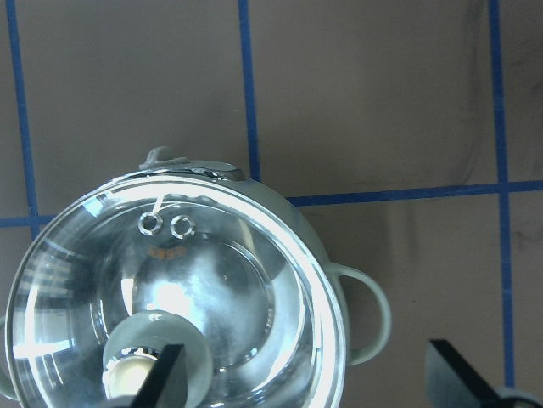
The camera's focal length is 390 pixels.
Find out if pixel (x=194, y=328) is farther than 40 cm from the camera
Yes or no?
No.
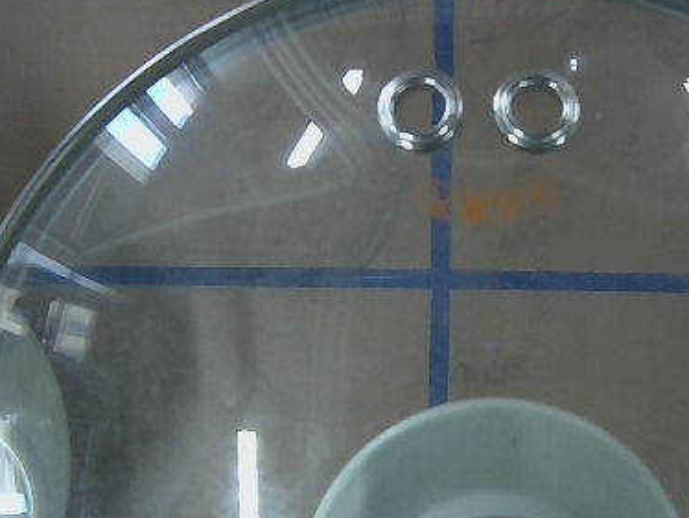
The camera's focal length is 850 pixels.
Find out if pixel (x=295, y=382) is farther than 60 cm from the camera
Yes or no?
No.
